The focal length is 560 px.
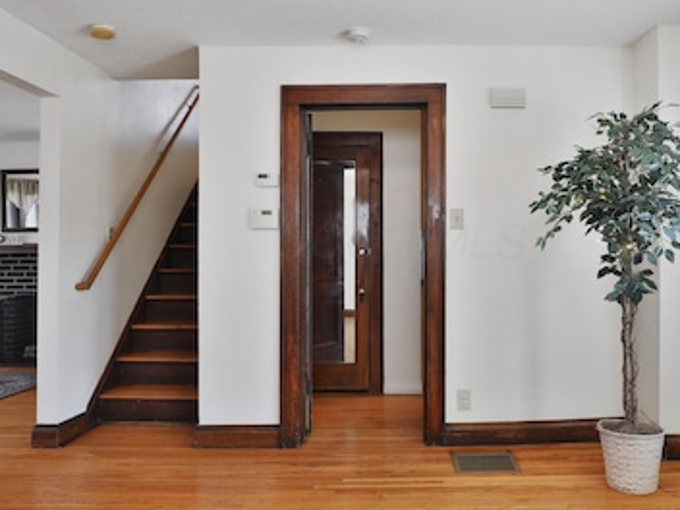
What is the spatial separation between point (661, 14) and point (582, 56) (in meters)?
0.54

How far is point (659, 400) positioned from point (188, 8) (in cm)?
334

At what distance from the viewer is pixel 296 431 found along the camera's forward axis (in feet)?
11.4

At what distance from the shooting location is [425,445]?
3.41 metres

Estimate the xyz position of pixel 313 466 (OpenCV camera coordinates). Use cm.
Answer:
(-12, 117, 318)

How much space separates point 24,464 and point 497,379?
275 cm

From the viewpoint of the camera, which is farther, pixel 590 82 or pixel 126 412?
pixel 126 412

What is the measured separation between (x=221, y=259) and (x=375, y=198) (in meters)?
1.63

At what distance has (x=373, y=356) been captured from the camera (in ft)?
15.5

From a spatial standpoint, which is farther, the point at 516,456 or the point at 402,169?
the point at 402,169

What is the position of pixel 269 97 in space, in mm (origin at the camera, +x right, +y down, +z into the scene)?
(-413, -974, 3491)

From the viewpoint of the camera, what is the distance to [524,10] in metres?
2.83

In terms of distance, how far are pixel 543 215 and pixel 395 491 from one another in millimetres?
1787

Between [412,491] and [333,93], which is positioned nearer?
[412,491]

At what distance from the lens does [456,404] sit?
3.39m

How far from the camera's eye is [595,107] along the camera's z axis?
3.29m

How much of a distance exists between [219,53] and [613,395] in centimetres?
321

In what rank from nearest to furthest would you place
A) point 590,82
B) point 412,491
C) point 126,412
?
point 412,491
point 590,82
point 126,412

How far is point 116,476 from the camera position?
3145mm

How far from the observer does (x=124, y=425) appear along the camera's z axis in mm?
4021

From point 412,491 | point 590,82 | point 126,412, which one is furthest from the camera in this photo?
point 126,412

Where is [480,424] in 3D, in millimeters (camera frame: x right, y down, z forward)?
(871, 1030, 3373)

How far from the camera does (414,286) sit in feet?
15.3
